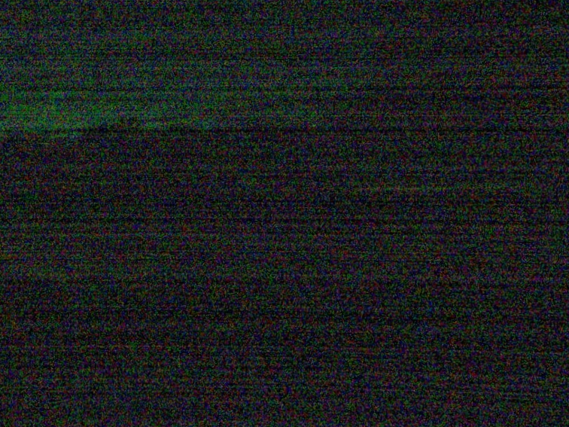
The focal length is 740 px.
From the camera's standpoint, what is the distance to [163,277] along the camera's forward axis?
6228mm

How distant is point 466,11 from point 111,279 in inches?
1514

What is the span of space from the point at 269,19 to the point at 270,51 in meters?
0.79

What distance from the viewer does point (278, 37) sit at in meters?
16.6

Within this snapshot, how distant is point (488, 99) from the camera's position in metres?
40.5

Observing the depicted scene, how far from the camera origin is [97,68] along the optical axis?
734 inches

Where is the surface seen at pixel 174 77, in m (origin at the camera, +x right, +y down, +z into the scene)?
(-3.25, -3.84, 21.39)

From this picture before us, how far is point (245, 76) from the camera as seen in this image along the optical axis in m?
17.0

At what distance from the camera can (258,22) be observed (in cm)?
1338

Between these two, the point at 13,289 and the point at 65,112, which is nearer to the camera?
the point at 13,289

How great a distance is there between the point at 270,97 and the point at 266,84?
32 cm

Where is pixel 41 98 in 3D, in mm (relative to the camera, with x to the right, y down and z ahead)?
(-6794, -3087, 19789)

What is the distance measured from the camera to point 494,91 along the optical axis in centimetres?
4155

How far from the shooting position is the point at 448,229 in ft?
42.6

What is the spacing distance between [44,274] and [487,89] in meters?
43.2

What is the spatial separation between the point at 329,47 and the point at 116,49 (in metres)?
5.43

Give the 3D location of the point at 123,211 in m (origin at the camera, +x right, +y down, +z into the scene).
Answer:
(-3.57, -0.02, 16.04)

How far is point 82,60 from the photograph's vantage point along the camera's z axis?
21863 mm

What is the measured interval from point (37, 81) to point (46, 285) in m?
14.1
